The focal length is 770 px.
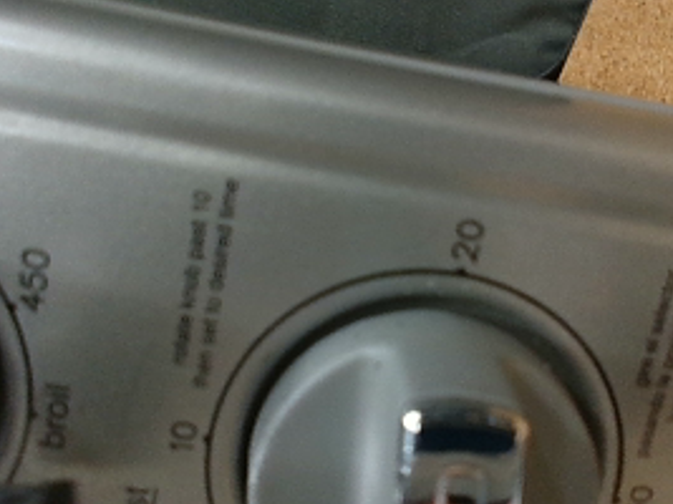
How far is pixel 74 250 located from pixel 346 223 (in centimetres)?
2.6

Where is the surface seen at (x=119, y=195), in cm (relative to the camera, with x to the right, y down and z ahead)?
(-2.0, -0.5, 7.3)

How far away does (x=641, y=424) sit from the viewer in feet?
0.265

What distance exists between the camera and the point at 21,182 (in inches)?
2.85

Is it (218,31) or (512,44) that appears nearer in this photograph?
(218,31)

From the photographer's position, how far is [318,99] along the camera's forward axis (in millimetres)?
72

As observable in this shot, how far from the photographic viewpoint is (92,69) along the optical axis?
71 mm

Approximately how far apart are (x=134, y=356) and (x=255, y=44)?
3.3 cm

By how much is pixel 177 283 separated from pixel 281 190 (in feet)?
0.045

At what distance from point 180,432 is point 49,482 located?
0.048 ft

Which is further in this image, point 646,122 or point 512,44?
point 512,44

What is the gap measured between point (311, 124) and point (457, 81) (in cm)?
1.5

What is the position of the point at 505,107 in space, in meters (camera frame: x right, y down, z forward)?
(0.016, -0.014, 0.074)

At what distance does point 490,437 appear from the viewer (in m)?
0.063

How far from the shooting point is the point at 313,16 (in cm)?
33.3

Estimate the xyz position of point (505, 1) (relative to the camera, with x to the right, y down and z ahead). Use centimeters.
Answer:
(7.1, -10.6, 32.3)

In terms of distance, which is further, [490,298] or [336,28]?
[336,28]

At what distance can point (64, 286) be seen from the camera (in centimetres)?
7.5

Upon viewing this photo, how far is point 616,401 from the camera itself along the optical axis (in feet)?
0.262

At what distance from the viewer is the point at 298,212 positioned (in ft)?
0.241

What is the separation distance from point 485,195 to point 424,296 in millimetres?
12
